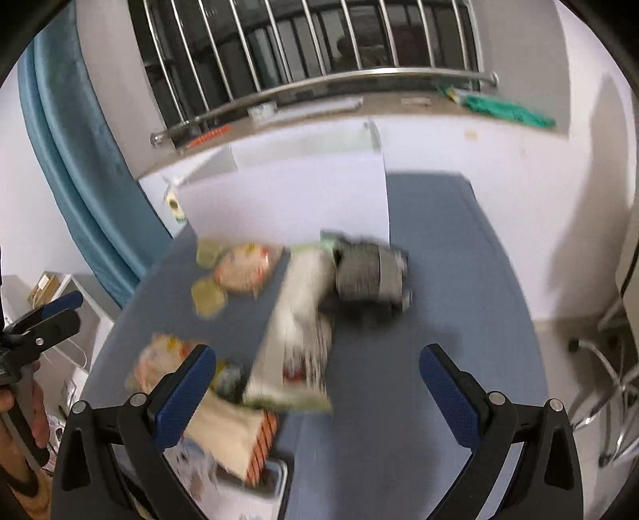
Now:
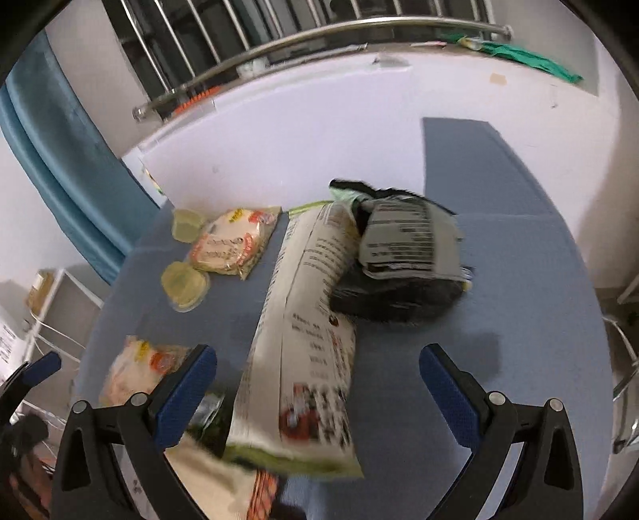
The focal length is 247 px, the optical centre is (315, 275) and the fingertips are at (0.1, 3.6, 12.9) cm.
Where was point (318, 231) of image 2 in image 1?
[310, 267]
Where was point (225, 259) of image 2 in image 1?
[242, 280]
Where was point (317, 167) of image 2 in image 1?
[312, 215]
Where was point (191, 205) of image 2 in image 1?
[212, 236]
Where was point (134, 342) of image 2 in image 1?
[163, 335]
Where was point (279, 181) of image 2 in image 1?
[284, 224]
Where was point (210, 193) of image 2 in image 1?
[228, 228]
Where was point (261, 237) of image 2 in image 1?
[269, 267]
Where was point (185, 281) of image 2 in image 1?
[208, 295]
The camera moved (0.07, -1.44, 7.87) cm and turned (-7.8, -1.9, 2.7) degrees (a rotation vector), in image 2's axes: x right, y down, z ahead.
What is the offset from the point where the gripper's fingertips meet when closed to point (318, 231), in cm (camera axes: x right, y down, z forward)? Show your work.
Match in image 1: (310, 267)
Lens distortion: small
Without the rotation = (310, 267) rotated by (7.8, 1.9, -2.7) degrees = (317, 233)
Parallax in y = 233 - 231 = 2 px, too small to triangulate
Depth ≈ 14.3 cm
Right of the camera = (x - centre x) · depth / focal length = (318 - 315) · 14.3 / 247 = 0.2 cm
Down from the camera = (y - centre y) · depth / focal length = (231 - 275) · 14.3 / 247 = -2.5 cm
Offset = (right, down, depth) - fingertips = (0.2, -2.5, 14.3) - (0.1, 3.6, 12.9) = (0.1, -6.1, 1.4) cm
Between the fingers? no
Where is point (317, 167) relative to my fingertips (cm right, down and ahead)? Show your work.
Match in image 1: (312, 215)
Lens distortion: too large to triangulate
Depth ≈ 18.8 cm
Right of the camera ≈ 0.2 cm
Down from the camera ≈ -8.9 cm
Offset = (right, down, depth) - fingertips = (0.2, -8.9, 18.8) - (0.1, 3.6, 12.9) = (0.1, -12.5, 5.9) cm
Between the fingers? no
